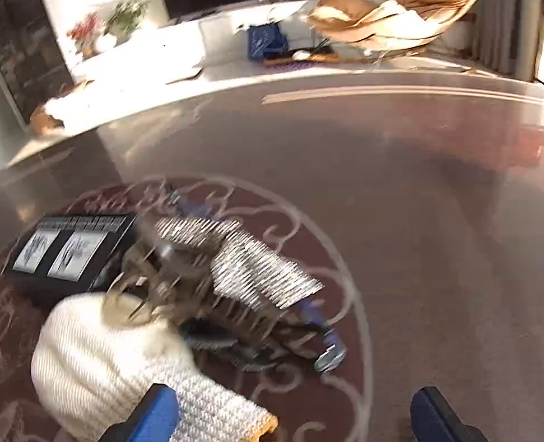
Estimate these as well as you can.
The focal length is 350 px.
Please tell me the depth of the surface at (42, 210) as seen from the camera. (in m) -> 0.30 m
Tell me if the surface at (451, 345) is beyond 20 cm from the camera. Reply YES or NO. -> NO
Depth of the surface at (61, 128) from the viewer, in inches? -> 94 in
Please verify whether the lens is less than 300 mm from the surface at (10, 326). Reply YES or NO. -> YES
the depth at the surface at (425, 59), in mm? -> 1955 mm
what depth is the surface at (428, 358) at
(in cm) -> 13 cm
